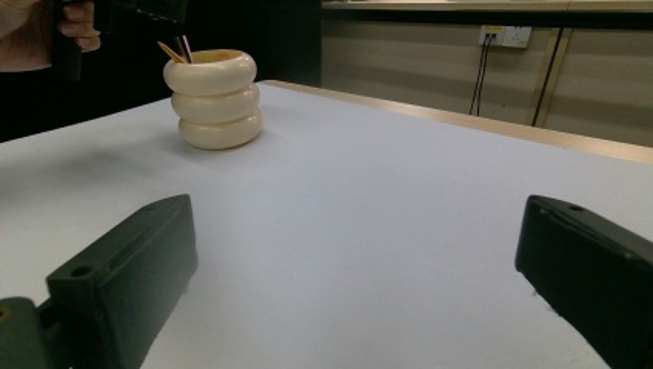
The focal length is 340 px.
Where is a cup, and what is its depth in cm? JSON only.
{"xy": [214, 88], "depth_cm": 35.5}
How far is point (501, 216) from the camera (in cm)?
27.1
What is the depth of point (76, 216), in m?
0.294
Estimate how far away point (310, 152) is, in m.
0.381
